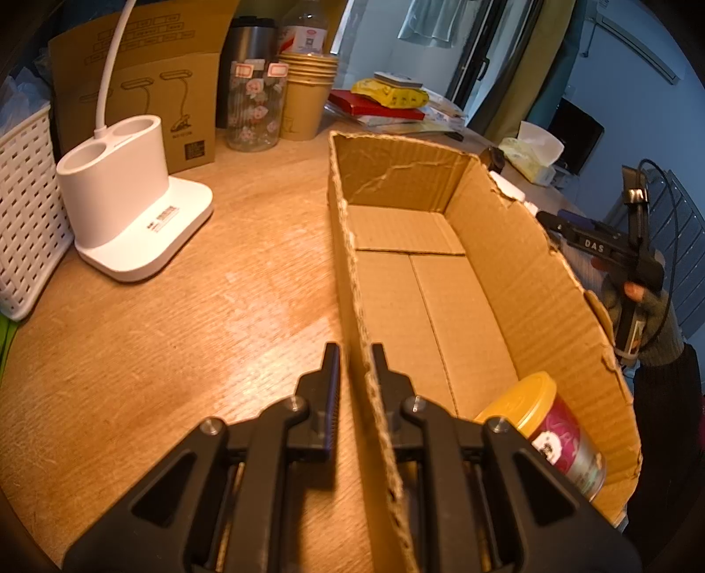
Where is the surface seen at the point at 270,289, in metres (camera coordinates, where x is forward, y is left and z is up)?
(0.153, 0.047, -0.003)

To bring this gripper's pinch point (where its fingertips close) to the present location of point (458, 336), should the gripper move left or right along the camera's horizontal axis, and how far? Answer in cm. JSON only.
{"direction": "right", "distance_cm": 6.8}

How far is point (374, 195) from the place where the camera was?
21.6cm

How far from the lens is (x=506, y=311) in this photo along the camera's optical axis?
163 millimetres

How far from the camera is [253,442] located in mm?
61

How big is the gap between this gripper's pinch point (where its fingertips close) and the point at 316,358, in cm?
1.8

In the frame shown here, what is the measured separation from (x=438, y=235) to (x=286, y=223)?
0.12 metres

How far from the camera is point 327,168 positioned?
10.46 inches

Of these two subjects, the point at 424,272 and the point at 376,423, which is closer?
the point at 376,423

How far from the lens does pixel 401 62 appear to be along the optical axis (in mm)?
1747

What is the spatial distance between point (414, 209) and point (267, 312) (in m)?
0.16

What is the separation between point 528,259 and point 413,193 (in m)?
0.11

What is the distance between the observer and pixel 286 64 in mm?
197

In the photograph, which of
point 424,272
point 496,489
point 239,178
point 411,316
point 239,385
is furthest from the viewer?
point 239,178

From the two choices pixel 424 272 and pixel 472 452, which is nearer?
pixel 472 452

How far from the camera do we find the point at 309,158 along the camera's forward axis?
27.2 cm

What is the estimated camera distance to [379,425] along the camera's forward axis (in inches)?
2.67

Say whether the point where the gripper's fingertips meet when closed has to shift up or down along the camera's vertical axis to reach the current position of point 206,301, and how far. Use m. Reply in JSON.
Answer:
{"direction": "up", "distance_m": 0.025}

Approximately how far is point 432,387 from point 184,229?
179 millimetres

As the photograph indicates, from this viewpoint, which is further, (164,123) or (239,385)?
(164,123)

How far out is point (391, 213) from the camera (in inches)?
8.70

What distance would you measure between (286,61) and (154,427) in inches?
13.32

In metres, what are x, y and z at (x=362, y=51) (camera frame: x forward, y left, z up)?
(1.662, -0.105, 1.978)

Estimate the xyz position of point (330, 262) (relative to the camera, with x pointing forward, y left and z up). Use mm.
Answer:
(178, 13, 14)

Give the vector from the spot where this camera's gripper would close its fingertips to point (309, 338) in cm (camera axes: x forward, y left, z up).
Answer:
(0.9, 2.1, 0.6)

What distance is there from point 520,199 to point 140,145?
14.41 inches

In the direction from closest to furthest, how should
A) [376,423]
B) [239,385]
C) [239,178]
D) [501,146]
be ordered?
[376,423] < [239,385] < [239,178] < [501,146]
